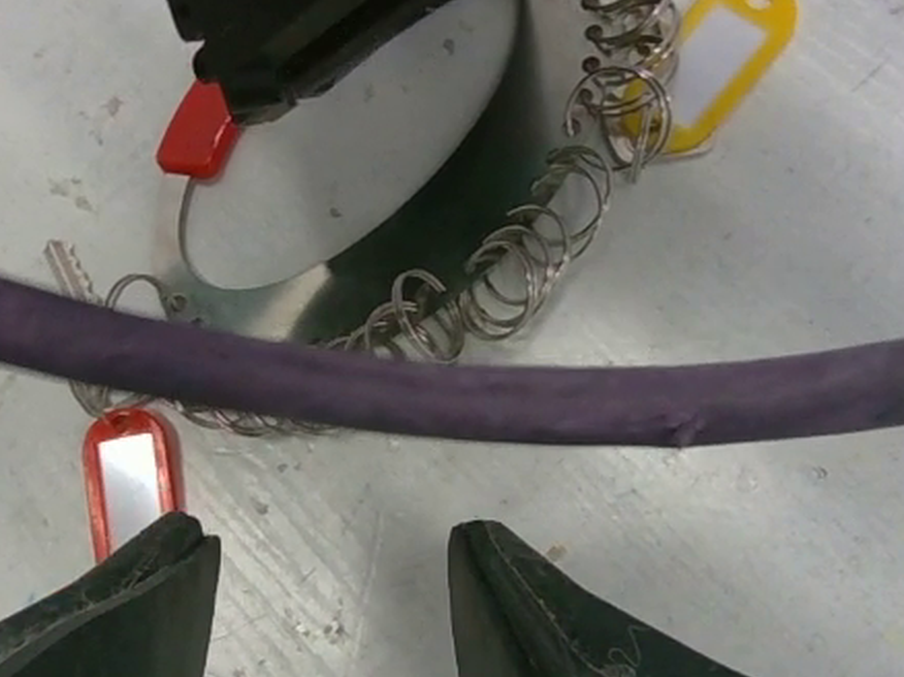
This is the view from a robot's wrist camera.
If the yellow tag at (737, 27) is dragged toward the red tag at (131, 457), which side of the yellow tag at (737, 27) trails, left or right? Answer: right
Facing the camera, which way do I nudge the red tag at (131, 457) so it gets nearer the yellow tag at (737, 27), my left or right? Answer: left
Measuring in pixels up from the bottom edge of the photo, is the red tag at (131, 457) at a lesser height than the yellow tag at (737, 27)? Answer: yes
